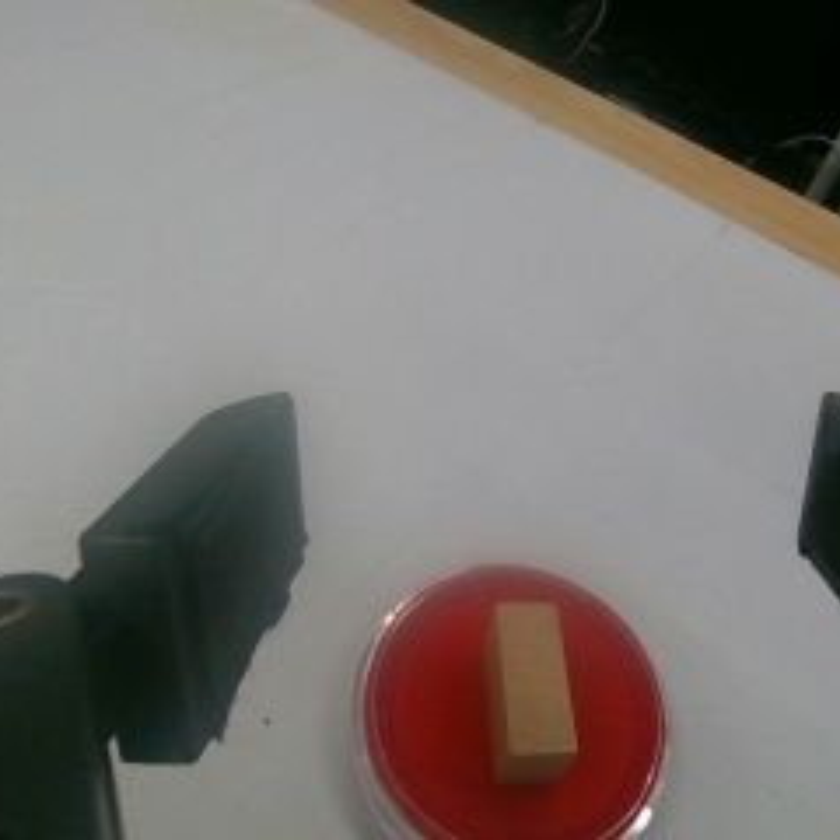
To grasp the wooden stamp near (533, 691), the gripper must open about 1.7cm.
